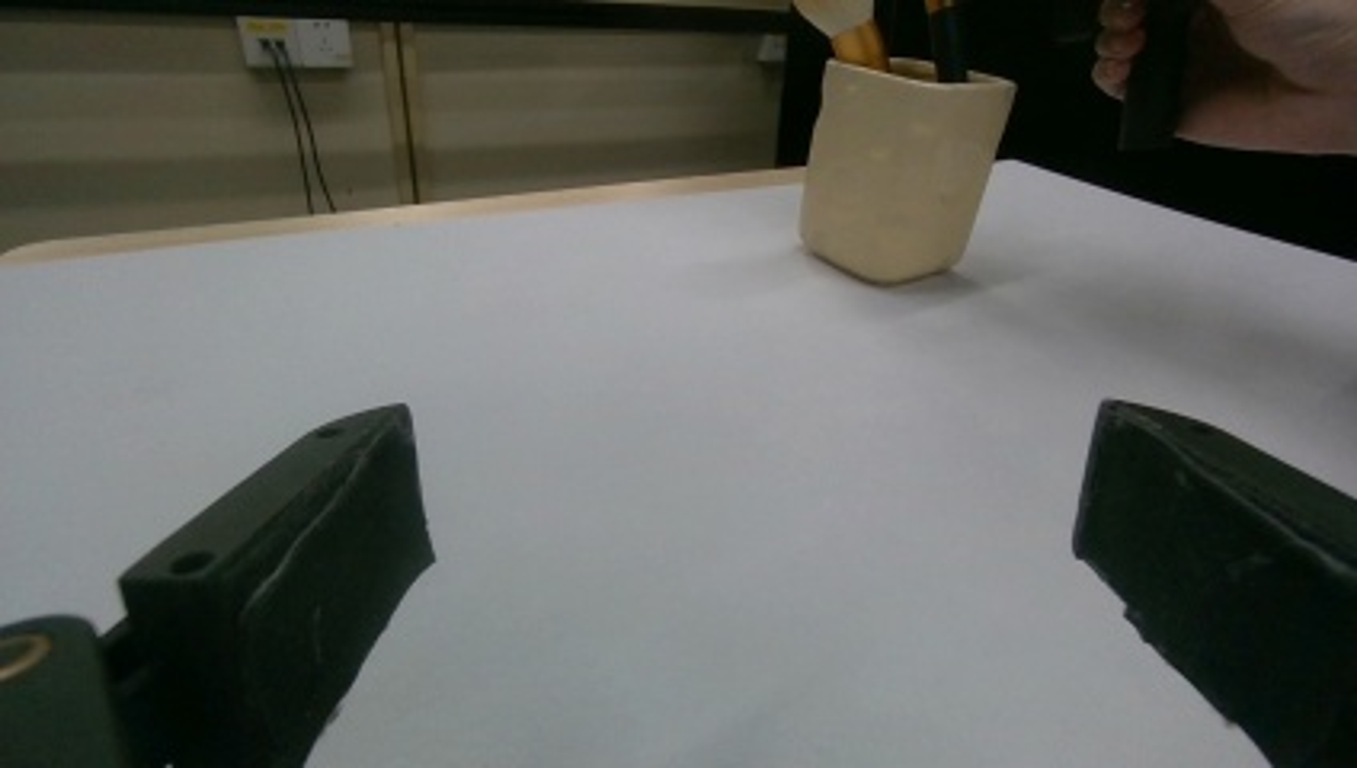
**Question:** 20 cm wide hole, the cup at <907, 126> pass or not
**Answer:** yes

**Question:** Could you figure out which of the wall socket at <312, 40> and the large makeup brush at <859, 43> is farther away?
**Answer:** wall socket

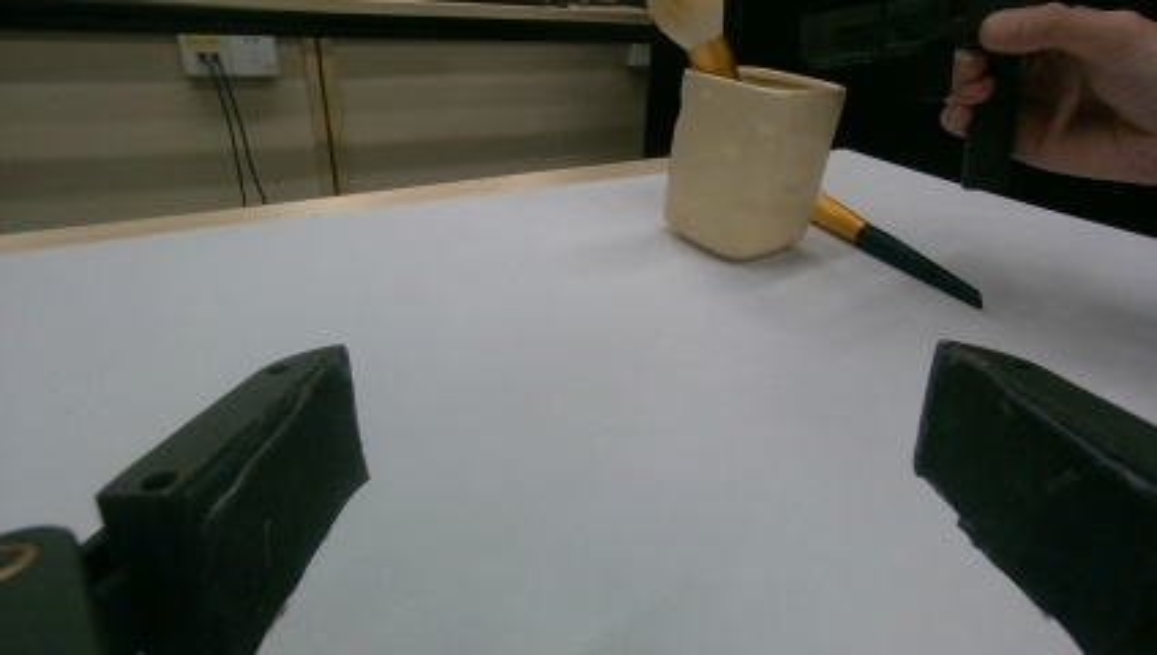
**Question:** Could you figure out which of the wall socket at <246, 53> and the cup at <757, 124> is farther away?
**Answer:** wall socket

